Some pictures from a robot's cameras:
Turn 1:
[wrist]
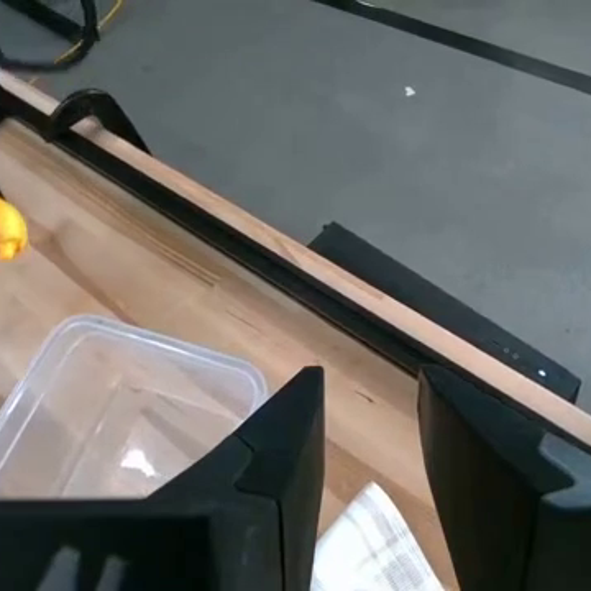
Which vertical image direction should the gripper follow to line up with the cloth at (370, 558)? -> Down
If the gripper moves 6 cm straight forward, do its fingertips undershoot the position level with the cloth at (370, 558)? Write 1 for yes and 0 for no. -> 1
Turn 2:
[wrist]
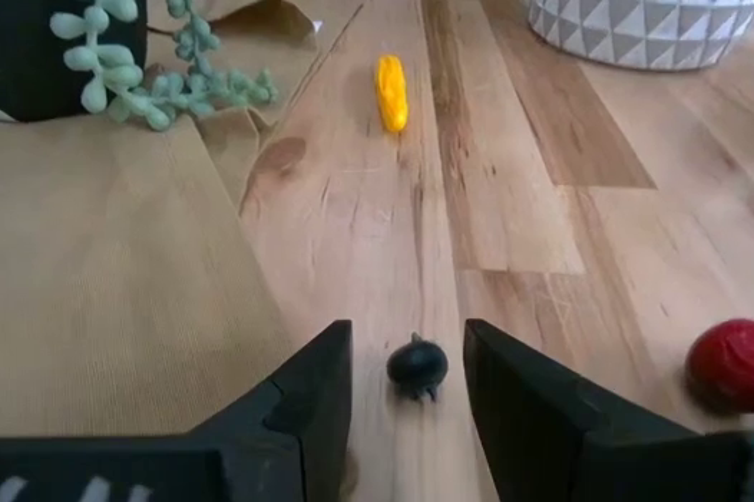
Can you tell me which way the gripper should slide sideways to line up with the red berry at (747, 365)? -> Right
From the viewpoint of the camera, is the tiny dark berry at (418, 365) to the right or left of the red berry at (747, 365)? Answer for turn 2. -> Left
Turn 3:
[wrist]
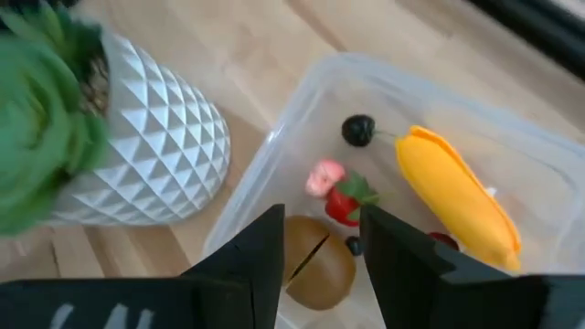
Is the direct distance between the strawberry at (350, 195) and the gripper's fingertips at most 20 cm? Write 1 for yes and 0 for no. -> 1
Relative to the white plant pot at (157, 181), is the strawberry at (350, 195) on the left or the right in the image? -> Right
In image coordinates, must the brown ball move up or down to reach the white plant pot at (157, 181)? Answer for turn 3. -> Up
